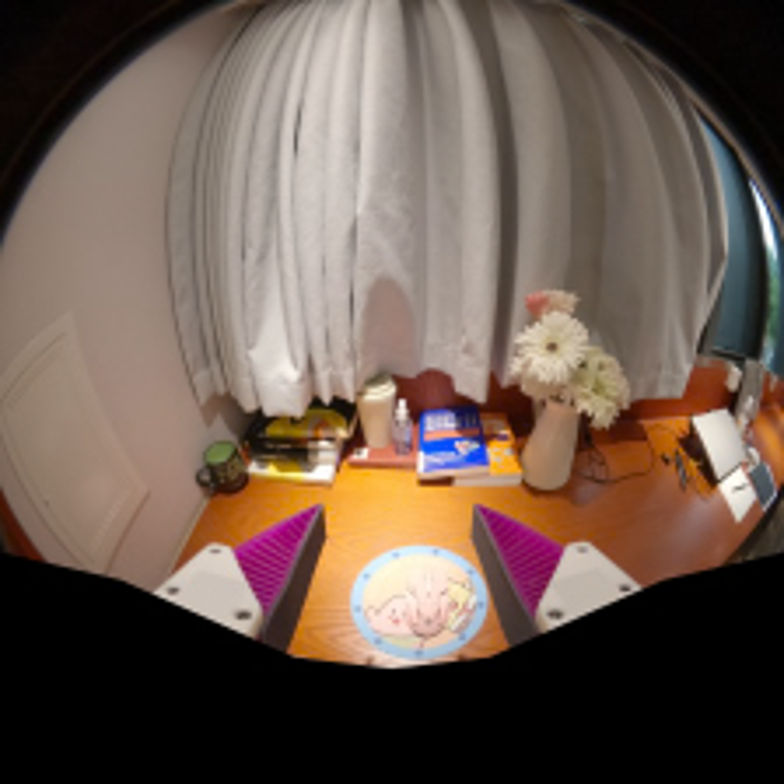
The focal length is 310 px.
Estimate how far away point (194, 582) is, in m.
0.069
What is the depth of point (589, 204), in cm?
45.9
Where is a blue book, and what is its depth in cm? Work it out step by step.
Position in the image: (449, 439)
Endpoints: (421, 442), (484, 442)
Span in pixels = 484 - 421 = 63 px
Actual span ≈ 13.8 cm
Distance from the camera = focal length · actual span / span in pixels = 310 · 13.8 / 63 = 67.9 cm
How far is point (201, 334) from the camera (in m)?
0.551
